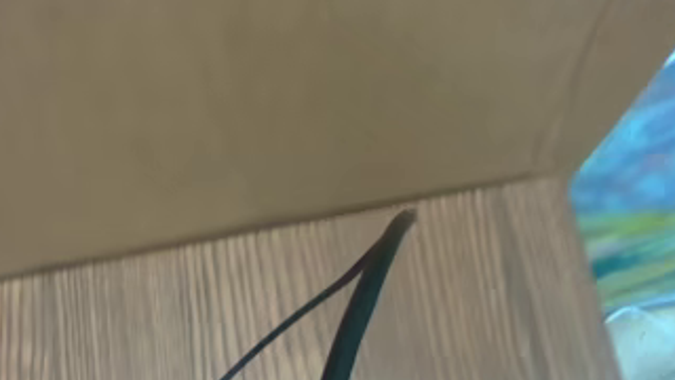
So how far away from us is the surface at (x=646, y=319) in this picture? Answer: Approximately 123.6 centimeters
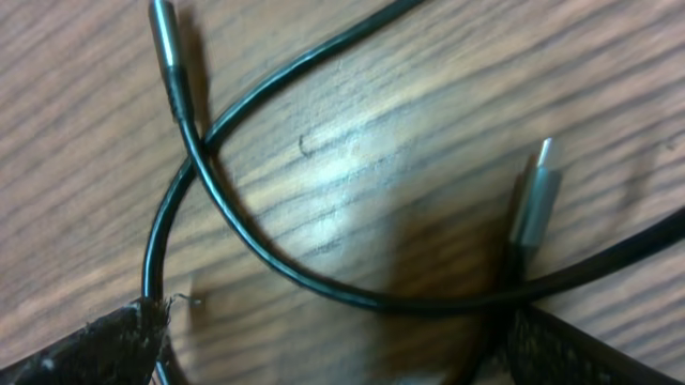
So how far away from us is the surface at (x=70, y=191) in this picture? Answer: Approximately 12.5 centimeters
